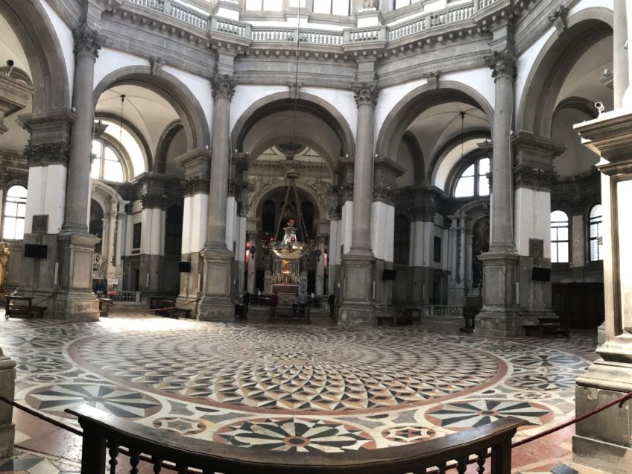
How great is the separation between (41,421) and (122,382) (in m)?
1.58

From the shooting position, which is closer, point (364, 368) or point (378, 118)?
point (364, 368)

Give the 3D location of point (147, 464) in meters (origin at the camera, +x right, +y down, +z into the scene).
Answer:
(-1.20, 1.62, 3.45)

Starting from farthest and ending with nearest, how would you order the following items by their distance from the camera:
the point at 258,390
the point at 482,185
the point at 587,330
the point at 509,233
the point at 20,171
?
the point at 482,185
the point at 20,171
the point at 587,330
the point at 509,233
the point at 258,390

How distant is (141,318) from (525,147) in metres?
12.6

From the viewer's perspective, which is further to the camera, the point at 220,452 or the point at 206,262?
the point at 206,262

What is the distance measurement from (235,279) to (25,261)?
377 inches

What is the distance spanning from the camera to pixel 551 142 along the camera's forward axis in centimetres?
1403

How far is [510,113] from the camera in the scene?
14.2m

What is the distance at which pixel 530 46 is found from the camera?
44.7 ft

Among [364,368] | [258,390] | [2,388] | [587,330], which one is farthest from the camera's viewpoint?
[587,330]

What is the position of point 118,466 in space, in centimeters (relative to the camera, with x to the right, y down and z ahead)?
(-139, 161, 340)

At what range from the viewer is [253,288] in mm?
32526

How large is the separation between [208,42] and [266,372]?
1324cm

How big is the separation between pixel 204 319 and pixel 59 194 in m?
5.65

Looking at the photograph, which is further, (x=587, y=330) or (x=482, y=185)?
(x=482, y=185)

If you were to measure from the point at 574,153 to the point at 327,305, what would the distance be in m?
14.2

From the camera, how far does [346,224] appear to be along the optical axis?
57.8ft

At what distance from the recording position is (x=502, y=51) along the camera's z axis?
46.8 ft

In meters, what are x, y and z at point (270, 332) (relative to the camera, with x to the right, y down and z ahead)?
(-1.18, 2.47, 12.59)

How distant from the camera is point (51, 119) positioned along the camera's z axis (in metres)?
13.5

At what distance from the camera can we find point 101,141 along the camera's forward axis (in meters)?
25.0

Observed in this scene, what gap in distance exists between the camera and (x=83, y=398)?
5.07 metres
